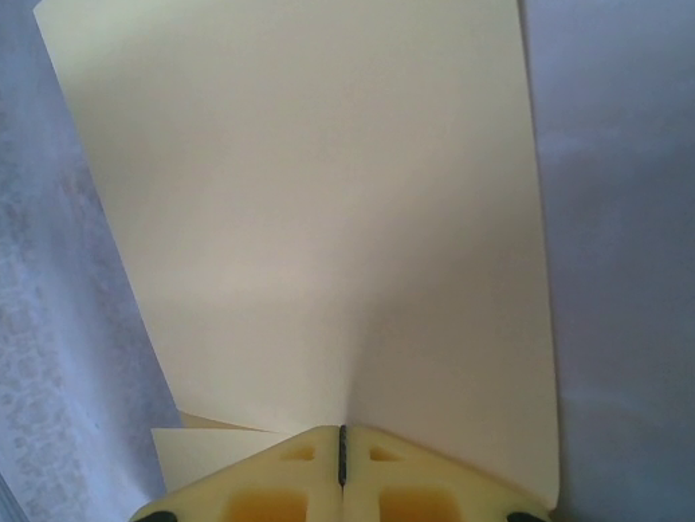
Compare the depth of pixel 181,86 and pixel 180,362. Which is farther?
pixel 180,362
At what distance from the camera does pixel 240,338 appear in m?
0.115
What is the distance between the camera and pixel 561,481 in m?
0.067
At what distance from the camera does pixel 333,214 appear in m?
0.085
Can you tell how far pixel 338,91 is from the camera in m?
0.078
If you stretched a string from pixel 333,214 straight to pixel 561,481, how long would it be in m?
0.049
Checking: how far is pixel 438,106 from my camera right now in m?
0.067
